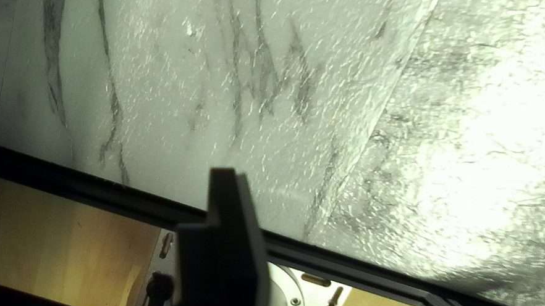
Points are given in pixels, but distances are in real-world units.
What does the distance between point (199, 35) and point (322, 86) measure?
0.353ft

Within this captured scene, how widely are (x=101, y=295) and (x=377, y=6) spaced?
1.235 ft

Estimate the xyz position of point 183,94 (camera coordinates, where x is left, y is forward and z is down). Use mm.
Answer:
(74, 557, -49)

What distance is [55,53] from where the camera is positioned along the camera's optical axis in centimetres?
53.8

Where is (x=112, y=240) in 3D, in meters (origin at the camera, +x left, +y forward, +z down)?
(0.153, 0.621, 0.084)

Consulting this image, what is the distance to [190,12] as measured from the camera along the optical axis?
0.53 metres

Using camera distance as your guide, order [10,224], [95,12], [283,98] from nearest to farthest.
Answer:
[95,12] → [283,98] → [10,224]

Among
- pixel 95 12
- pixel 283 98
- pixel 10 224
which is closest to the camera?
pixel 95 12

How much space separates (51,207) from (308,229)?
241 mm

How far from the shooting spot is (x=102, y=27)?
529mm

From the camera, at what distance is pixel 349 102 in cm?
56.2

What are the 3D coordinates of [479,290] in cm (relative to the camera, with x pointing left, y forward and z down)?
(-18.4, 64.1, 12.7)

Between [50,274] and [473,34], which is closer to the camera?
[473,34]

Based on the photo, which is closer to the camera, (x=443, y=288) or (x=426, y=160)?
(x=426, y=160)

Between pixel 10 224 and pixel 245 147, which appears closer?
pixel 245 147

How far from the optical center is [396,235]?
616 mm

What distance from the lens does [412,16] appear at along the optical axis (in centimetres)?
53.4

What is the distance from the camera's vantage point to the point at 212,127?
0.57 metres

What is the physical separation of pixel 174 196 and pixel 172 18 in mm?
161

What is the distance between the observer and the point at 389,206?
603 millimetres

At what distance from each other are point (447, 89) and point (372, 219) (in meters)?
0.13

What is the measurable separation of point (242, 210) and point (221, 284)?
0.063 feet

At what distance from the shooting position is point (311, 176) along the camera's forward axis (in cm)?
59.0
